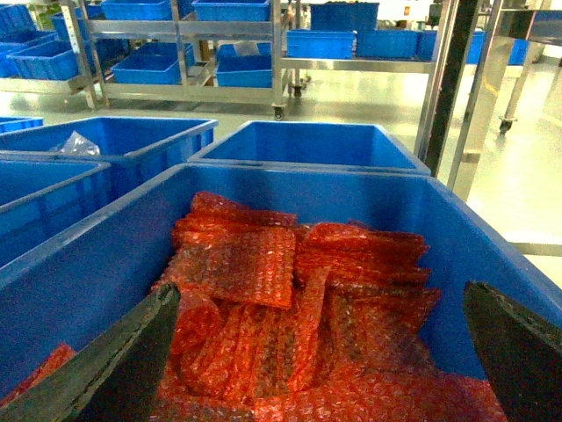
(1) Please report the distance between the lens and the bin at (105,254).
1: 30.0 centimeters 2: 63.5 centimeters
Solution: 1: 30.0 centimeters
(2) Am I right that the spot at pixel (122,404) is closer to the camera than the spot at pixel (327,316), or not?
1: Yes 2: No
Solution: 1: Yes
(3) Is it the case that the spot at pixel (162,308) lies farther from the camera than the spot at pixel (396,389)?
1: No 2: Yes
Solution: 1: No
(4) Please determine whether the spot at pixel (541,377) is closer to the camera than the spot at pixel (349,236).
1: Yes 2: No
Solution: 1: Yes
